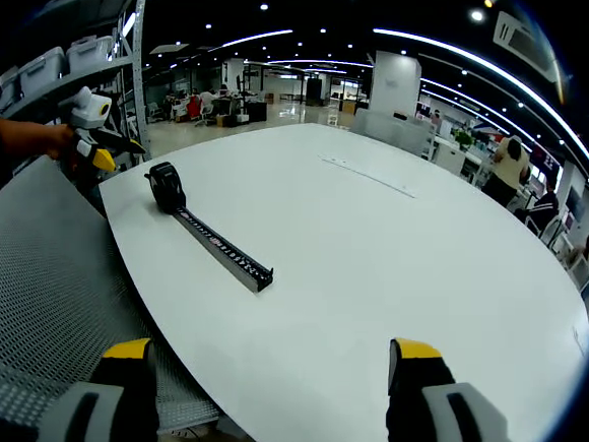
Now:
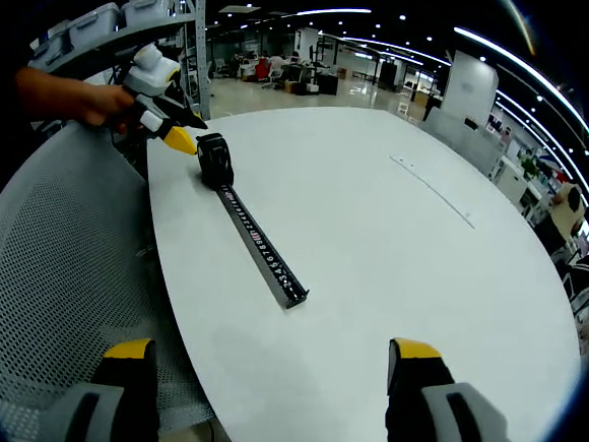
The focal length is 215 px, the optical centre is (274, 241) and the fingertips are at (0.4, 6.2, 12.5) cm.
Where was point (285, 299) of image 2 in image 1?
[255, 284]
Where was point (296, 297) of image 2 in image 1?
[264, 278]
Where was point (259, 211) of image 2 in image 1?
[214, 223]
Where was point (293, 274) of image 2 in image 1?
[256, 261]
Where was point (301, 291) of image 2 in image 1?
[266, 272]
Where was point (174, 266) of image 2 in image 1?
[145, 280]
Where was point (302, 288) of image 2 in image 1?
[266, 269]
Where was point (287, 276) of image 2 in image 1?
[251, 265]
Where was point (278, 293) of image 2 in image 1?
[247, 281]
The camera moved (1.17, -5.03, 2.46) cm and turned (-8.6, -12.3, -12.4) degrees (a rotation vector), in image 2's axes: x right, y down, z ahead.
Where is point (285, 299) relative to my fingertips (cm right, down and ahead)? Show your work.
Same point in image 1: (255, 284)
Lens distortion: small
With the camera's turn undone = (255, 284) rotated by (8.6, 12.3, 12.4) degrees = (296, 251)
Shift in y = 251 - 299 = -48 px
Pixels from centre = 251 - 241 = 10 px
Depth = (focal length × move down - pixels from centre × move ahead) / shift = (215 × (-5.03) - 10 × 2.46) / (-48) = (-1081.45 - 24.6) / (-48) = -1106.05 / (-48) = 23.0 cm
Right of the camera ≈ 1.3 cm
Down from the camera ≈ 6.3 cm
Offset = (right, down, depth) - fingertips = (1.3, 6.3, 23.0) - (0.4, 6.2, 12.5) = (0.9, 0.1, 10.5) cm
Would the fingertips close on that exact spot? no
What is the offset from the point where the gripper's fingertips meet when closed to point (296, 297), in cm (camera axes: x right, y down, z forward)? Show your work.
Same point in image 1: (264, 278)
Lens distortion: small
With the camera's turn undone = (264, 278) rotated by (8.6, 12.3, 12.4) degrees = (306, 248)
Shift in y = 248 - 297 = -49 px
Pixels from centre = 248 - 241 = 7 px
Depth = (focal length × move down - pixels from centre × move ahead) / shift = (215 × (-5.03) - 7 × 2.46) / (-49) = (-1081.45 - 17.22) / (-49) = -1098.67 / (-49) = 22.4 cm
Right of the camera ≈ 2.4 cm
Down from the camera ≈ 6.0 cm
Offset = (right, down, depth) - fingertips = (2.4, 6.0, 22.4) - (0.4, 6.2, 12.5) = (2.0, -0.2, 9.9) cm
Would the fingertips close on that exact spot? no
